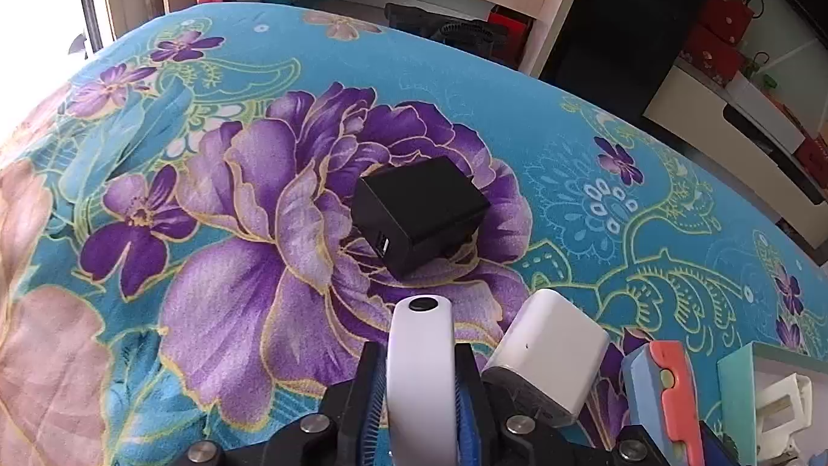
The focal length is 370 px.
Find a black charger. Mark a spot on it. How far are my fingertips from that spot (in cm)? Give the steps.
Where the fingertips would meet: pixel (412, 352), depth: about 13.1 cm
Black charger: pixel (419, 209), depth: about 15.4 cm
Ahead = object depth - fingertip depth = 15.4 - 13.1 = 2.3 cm
Right of the fingertips: about 0.3 cm
Down from the fingertips: about -5.4 cm
Total distance = sqrt(ahead^2 + right^2 + down^2) = sqrt(2.3^2 + 0.3^2 + (-5.4)^2) = 5.9 cm
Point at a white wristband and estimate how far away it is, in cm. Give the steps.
Position in the image: (420, 373)
Opposite edges: (385, 391), (456, 388)
Span in pixels = sqrt((456 - 385)^2 + (391 - 388)^2) = 71 px
Actual span: about 1.9 cm
Distance = focal length * actual span / span in pixels = 370 * 1.9 / 71 = 9.9 cm
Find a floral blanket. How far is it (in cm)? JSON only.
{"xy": [223, 313], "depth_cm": 13.6}
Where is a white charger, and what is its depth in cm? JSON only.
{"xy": [552, 362], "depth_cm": 12.9}
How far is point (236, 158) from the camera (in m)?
0.179
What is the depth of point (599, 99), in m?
1.020
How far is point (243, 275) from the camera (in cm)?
14.6
